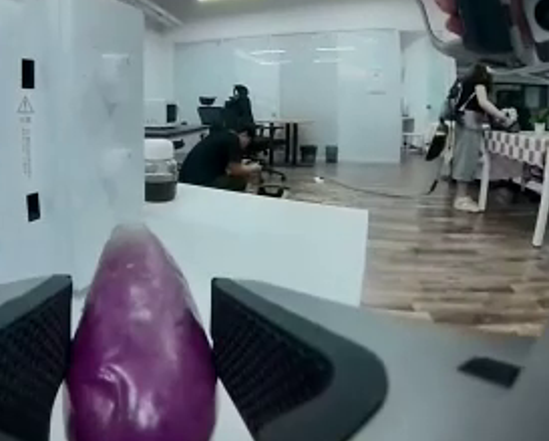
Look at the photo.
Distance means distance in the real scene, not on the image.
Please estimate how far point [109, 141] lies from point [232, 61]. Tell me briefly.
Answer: ~5499 mm
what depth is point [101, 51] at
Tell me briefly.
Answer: Close to 177 mm.
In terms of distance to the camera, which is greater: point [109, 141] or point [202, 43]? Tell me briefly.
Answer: Farther: point [202, 43]
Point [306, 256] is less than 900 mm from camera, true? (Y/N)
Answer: Y
